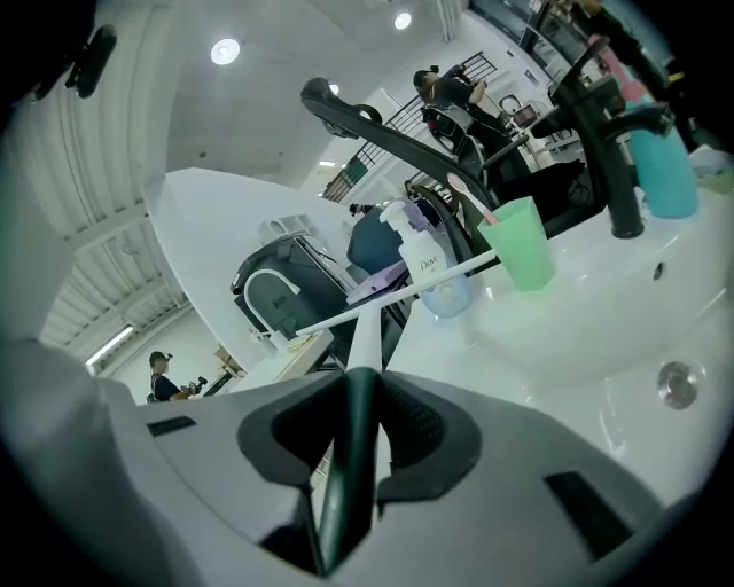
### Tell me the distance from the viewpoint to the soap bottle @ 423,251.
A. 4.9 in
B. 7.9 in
B

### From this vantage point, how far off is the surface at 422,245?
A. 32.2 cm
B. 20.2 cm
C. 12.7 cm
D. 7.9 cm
B

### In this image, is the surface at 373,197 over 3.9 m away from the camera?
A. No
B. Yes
B

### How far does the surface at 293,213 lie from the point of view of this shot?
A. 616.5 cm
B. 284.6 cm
B

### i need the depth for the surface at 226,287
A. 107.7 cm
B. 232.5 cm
A

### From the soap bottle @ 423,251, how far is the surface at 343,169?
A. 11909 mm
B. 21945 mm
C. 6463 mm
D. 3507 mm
C

